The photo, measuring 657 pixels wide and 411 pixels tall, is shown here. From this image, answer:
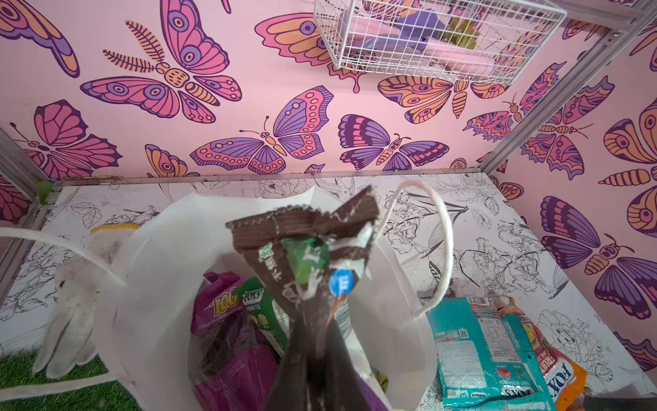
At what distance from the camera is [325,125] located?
1.766ft

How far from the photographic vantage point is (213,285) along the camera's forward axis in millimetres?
283

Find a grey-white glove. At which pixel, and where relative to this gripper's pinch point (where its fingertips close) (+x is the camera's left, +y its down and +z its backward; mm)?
[71,313], offset (351, 102, -239)

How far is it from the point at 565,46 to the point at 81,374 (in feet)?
3.446

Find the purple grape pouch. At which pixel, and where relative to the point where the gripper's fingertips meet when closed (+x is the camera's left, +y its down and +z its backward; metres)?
(231, 356), offset (0.089, 0.105, -0.153)

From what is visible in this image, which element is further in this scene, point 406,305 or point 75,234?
point 75,234

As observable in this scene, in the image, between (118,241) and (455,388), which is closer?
(455,388)

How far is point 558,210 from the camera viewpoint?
626mm

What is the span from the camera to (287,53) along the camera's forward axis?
41.0 cm

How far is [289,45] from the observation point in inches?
15.77

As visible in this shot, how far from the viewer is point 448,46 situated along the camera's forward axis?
28.0cm

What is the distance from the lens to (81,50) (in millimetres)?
344

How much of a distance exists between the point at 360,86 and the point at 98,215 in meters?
0.572

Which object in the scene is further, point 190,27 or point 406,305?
point 190,27

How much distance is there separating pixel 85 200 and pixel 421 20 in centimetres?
67.1

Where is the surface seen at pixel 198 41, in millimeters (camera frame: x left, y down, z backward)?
(185, -238, -368)

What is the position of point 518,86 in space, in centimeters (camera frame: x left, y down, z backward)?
(-50.8, -26.8, -57.6)

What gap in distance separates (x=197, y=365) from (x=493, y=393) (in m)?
0.416

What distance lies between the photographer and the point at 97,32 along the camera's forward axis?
1.092 feet

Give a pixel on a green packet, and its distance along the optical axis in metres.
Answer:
(270, 313), 0.226 metres
